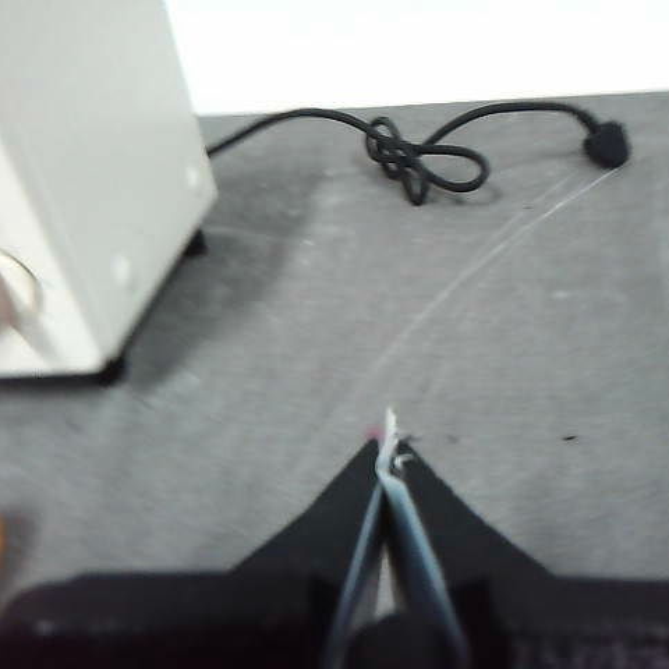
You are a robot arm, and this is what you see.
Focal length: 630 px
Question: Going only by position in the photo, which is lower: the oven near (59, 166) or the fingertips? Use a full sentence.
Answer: The fingertips are lower in the photo.

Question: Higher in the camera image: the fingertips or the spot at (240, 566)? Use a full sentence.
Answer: The fingertips are higher in the camera image.

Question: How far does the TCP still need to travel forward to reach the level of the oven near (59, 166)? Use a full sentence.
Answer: Looking down the gripper's axis, the fingertips are behind the oven near (59, 166) by 6.7 inches.

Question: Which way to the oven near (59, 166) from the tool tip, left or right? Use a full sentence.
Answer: To grasp the oven near (59, 166), the jaws have to slide left.

